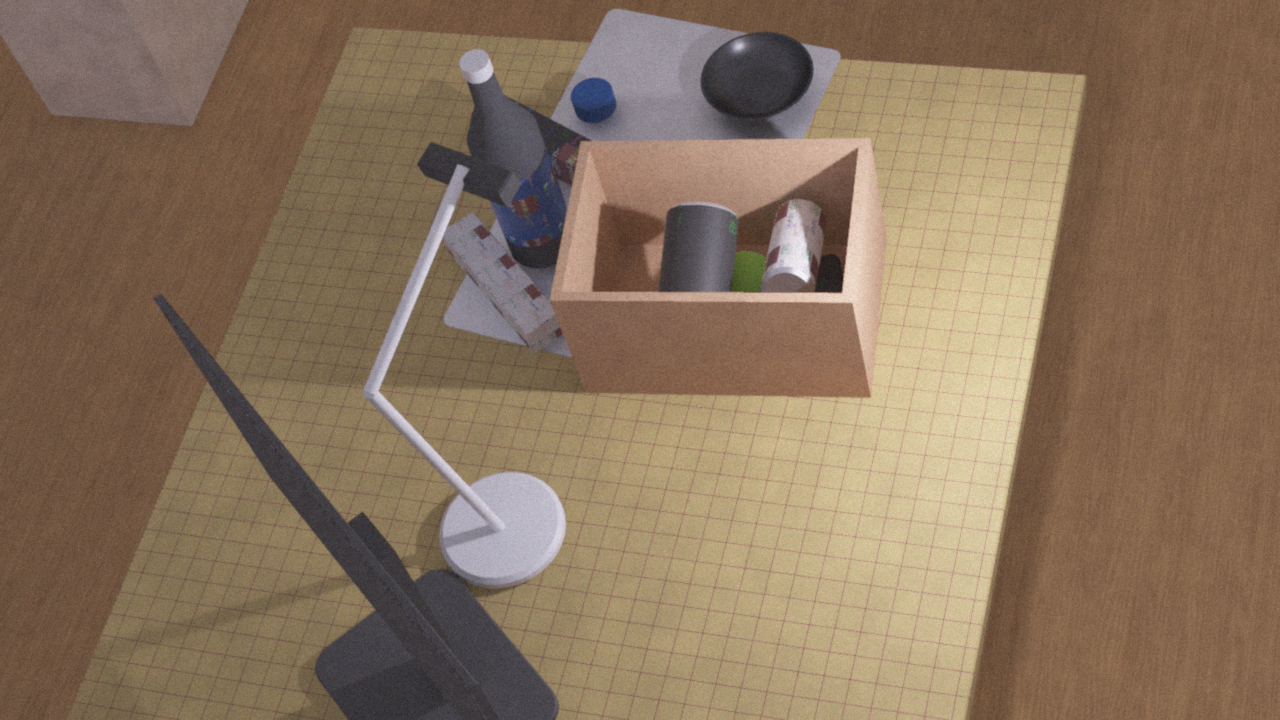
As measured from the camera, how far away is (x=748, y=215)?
90.75 inches

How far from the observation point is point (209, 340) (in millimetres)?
3586

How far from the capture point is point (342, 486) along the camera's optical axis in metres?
2.283

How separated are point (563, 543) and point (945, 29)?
5.701 ft

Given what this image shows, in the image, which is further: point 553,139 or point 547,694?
point 553,139

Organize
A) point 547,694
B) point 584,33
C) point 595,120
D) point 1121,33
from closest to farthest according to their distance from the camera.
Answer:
1. point 547,694
2. point 595,120
3. point 1121,33
4. point 584,33

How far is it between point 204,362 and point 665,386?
0.546m

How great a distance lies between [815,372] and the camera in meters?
2.192

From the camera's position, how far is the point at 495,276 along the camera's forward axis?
2348 millimetres

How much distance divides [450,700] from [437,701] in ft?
0.508

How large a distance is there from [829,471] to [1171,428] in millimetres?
1133

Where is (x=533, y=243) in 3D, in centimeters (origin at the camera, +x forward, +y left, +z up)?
(235.3, 11.5, 12.6)

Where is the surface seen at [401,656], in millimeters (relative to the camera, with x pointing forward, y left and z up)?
(2145, 234, -292)

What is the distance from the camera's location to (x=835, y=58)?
247.6 cm

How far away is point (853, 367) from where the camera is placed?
217.4cm

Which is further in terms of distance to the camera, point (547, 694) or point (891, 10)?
point (891, 10)

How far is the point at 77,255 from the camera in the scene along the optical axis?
12.290 ft
